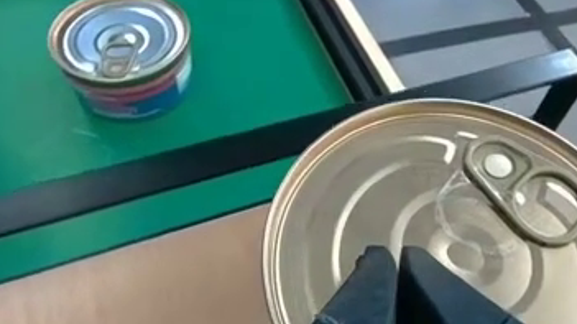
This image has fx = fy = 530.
Are the camera and the tin seen at (523, 282) separated by more than 0.09 meters?
Yes

Are the camera and the surface at (227, 314) separated by more than 0.09 meters?
Yes

Are the camera and the surface at (490, 20) separated by more than 2.4 meters?
No

